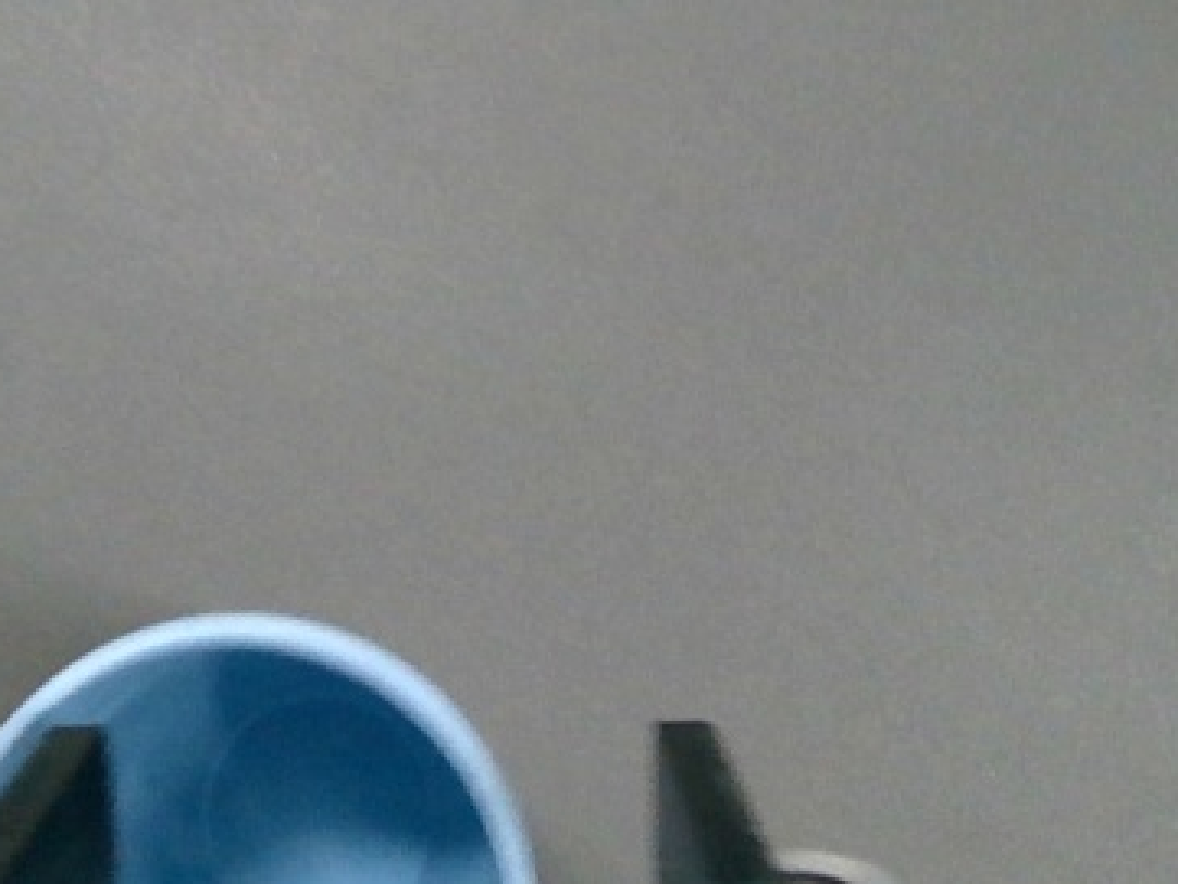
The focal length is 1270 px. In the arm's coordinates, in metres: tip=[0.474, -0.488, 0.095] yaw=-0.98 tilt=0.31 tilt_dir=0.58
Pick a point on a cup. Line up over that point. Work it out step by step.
Cup: pixel (292, 866)
Where the gripper would land: (411, 767)
Offset right in the picture ~ -0.023 m
Offset up in the picture ~ -0.018 m
Picture right, in the arm's axes = (cos(yaw), sin(yaw)) = (cos(-0.98), sin(-0.98)) = (0.557, -0.830)
Picture up, in the arm's axes = (-sin(yaw), cos(yaw)) = (0.830, 0.557)
Move = offset right * picture right + offset up * picture up = -0.023 * (0.557, -0.830) + (-0.018) * (0.830, 0.557) = (-0.028, 0.009) m
Target = tip + move = (0.474, -0.488) + (-0.028, 0.009) = (0.446, -0.479) m
Length of the move = sqrt((-0.028)**2 + 0.009**2) = 0.029 m
Lined up before the move (within 0.02 m)? 0.029 >= 0.02, so no
